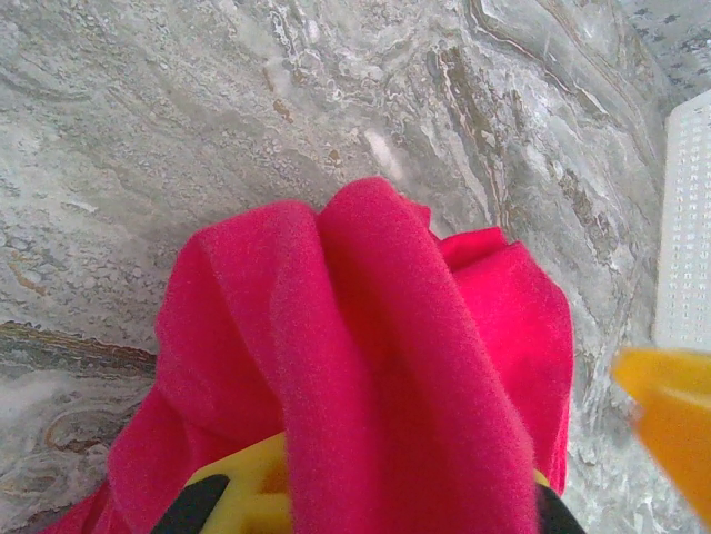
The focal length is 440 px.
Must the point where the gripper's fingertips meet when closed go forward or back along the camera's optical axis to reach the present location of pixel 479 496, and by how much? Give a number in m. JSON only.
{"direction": "back", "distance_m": 0.035}

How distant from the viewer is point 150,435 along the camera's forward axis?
154mm

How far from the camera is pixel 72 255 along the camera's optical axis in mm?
152

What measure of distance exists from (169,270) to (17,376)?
59 mm

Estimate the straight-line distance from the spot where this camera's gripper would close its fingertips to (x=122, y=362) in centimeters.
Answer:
11.4

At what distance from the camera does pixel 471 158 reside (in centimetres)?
28.5

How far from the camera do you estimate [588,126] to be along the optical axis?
0.384 meters

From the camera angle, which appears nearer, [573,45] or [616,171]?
[573,45]

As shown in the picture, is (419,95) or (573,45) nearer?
(419,95)

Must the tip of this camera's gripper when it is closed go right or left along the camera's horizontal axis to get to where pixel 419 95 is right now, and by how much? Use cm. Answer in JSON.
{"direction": "right", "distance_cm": 3.3}

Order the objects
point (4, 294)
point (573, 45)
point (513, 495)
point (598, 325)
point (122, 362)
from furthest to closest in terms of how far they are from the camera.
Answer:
point (598, 325)
point (573, 45)
point (122, 362)
point (4, 294)
point (513, 495)

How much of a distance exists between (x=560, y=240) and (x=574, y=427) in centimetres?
16.5

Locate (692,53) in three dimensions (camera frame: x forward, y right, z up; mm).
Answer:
(504, 388, 250)

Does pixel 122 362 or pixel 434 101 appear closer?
pixel 122 362

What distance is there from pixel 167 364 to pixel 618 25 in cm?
49.3

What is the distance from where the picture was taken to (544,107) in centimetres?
33.9

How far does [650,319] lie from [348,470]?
52.6cm

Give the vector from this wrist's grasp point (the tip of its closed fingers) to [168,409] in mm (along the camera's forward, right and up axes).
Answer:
(63, -71, -16)

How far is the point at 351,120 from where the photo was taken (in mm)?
225

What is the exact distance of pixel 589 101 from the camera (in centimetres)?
38.5

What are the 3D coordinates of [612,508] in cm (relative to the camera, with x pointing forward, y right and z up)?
(42.9, 25.1, -24.0)

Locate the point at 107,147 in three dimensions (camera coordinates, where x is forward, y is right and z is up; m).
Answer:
(0.158, -0.093, 0.044)

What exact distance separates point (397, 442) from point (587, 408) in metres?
0.389

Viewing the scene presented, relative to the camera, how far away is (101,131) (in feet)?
0.512

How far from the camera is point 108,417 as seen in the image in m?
0.159

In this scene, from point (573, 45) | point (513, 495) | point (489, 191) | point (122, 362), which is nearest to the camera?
point (513, 495)

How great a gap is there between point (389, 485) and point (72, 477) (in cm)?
14.6
